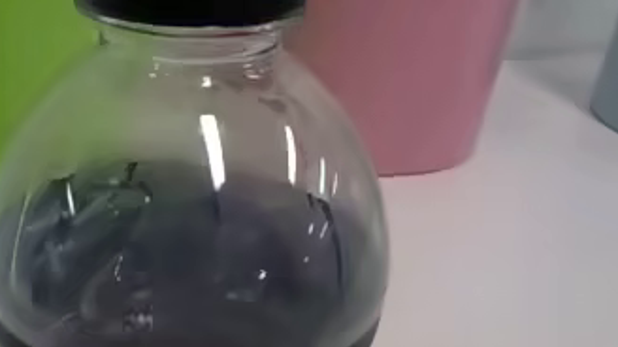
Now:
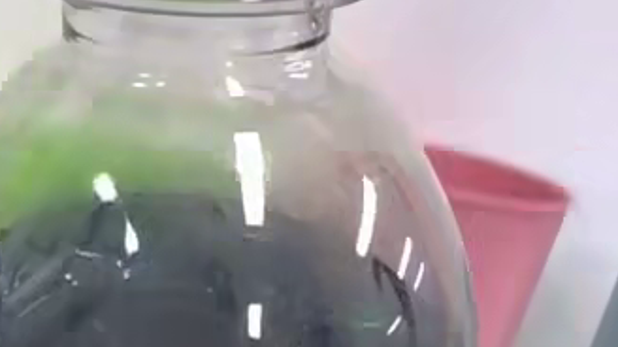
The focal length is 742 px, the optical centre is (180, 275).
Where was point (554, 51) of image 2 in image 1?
out of view
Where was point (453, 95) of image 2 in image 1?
out of view
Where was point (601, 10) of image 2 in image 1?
out of view
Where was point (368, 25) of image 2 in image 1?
out of view
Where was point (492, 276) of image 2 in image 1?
out of view
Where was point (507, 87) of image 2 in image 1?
out of view
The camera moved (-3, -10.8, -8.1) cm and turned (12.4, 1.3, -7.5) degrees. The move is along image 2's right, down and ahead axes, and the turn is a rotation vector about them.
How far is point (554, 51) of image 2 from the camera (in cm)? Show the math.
In image 1: out of view, so can't triangulate
Estimated depth ≈ 58.8 cm
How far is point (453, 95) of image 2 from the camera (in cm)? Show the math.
In image 1: out of view, so can't triangulate
Estimated depth ≈ 57.4 cm
